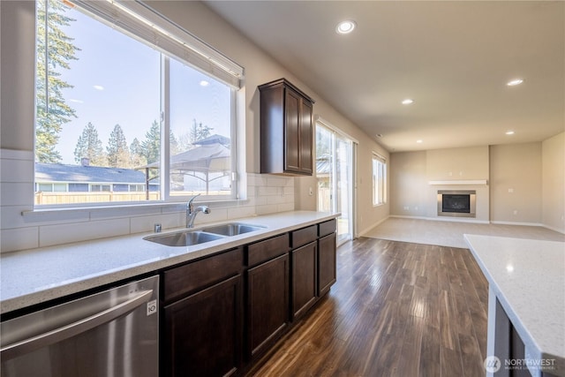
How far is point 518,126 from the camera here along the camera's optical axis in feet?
17.8

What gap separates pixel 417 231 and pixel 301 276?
568 centimetres

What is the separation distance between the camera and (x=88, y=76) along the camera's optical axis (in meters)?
1.39

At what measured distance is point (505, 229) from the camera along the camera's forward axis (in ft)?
22.1

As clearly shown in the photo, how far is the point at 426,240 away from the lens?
17.6 ft

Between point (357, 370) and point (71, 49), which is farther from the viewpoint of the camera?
point (357, 370)

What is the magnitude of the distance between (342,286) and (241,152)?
81.9 inches

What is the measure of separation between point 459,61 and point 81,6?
3.56 meters

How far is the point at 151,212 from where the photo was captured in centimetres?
160

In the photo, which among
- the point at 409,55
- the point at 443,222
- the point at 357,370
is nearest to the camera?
the point at 357,370

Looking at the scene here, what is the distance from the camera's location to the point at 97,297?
2.65ft

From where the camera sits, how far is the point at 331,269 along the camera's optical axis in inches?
104

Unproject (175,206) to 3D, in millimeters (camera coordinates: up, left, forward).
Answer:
(-134, 816, 1748)

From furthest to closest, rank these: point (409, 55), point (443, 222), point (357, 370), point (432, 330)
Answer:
point (443, 222)
point (409, 55)
point (432, 330)
point (357, 370)

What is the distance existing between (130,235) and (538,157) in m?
10.7

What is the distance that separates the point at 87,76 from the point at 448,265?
192 inches

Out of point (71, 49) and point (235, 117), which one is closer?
point (71, 49)

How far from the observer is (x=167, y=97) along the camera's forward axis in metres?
1.81

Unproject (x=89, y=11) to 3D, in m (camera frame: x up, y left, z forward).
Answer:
(1.05, 1.14, 1.35)

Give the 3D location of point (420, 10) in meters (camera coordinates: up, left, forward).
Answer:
(1.51, -1.17, 1.95)

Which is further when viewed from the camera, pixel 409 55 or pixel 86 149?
pixel 409 55

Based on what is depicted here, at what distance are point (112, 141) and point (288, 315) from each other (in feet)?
6.00

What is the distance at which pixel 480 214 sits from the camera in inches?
312
